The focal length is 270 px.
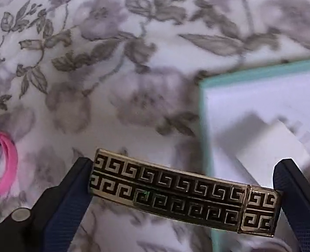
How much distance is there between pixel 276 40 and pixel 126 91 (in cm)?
14.9

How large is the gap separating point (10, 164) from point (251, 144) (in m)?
0.23

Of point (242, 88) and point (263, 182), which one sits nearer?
point (263, 182)

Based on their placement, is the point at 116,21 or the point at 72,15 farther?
the point at 72,15

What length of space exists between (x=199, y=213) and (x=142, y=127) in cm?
13.8

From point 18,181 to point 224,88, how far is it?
21.8 centimetres

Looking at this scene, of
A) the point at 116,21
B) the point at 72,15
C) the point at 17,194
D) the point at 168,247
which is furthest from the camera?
the point at 72,15

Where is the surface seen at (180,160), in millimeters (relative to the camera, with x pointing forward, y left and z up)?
(216, -20, -28)

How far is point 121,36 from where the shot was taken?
268 mm

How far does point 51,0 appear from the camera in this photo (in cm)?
32.3

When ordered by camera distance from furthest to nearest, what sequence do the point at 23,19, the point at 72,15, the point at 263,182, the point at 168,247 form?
1. the point at 23,19
2. the point at 72,15
3. the point at 168,247
4. the point at 263,182

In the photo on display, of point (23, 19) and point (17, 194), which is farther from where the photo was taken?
point (23, 19)

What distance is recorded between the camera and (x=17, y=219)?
0.08 m

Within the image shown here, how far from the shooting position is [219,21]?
246 mm

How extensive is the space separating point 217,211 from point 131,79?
0.17 meters

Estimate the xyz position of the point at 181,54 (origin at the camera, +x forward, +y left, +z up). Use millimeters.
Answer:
(239, -24, 66)

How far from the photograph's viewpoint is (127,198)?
10.8 cm

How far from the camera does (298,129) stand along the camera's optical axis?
196 mm

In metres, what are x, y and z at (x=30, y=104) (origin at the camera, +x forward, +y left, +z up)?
(0.271, 0.138, 0.020)

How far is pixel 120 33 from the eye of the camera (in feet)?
0.88

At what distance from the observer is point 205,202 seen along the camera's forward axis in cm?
10.4

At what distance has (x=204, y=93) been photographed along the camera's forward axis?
19.8 cm

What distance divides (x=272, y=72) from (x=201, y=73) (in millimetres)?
66
